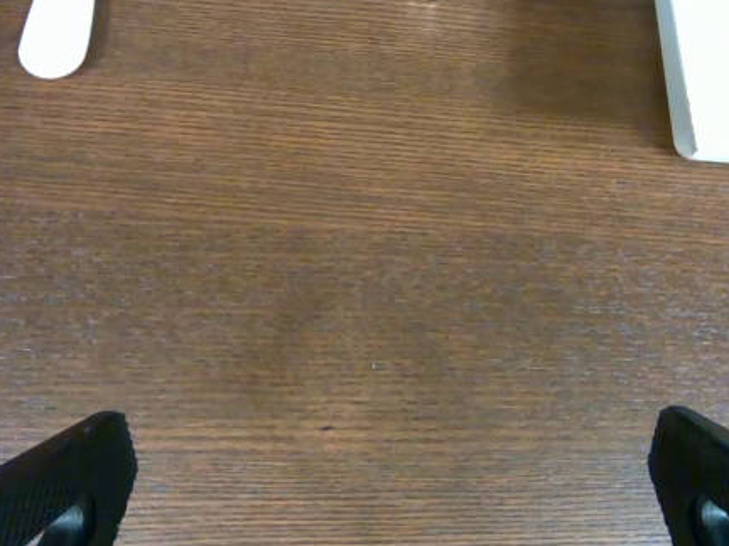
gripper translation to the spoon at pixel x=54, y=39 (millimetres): left 120, up 54, forward 133
